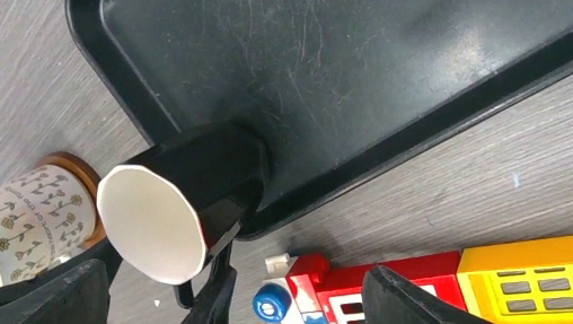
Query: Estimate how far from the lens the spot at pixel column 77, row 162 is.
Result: The camera is 468 mm from the spot at pixel column 77, row 162.
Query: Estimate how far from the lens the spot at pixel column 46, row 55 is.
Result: The camera is 439 mm from the spot at pixel column 46, row 55.
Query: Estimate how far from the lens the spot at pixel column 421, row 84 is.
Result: The camera is 306 mm from the spot at pixel column 421, row 84.
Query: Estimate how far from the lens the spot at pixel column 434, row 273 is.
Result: The camera is 314 mm from the spot at pixel column 434, row 273.
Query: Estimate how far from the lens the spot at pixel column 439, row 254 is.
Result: The camera is 336 mm from the spot at pixel column 439, row 254.
